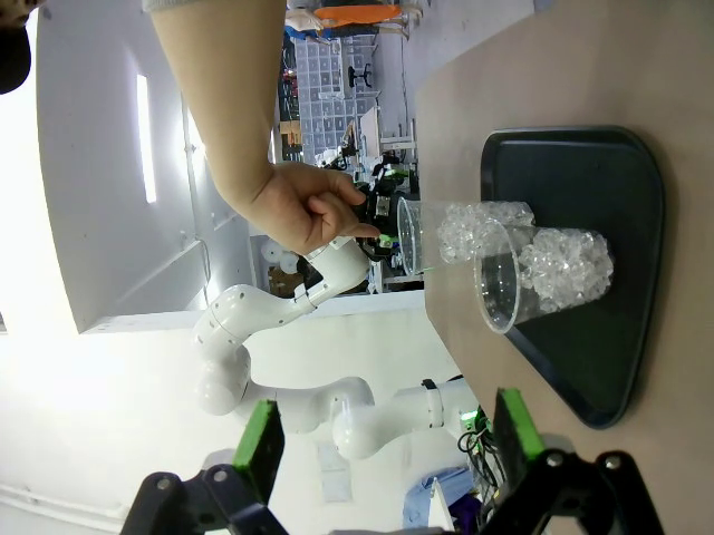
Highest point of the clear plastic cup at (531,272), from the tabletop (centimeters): 10.7
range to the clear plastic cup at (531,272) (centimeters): 27.1
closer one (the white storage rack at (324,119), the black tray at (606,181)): black tray
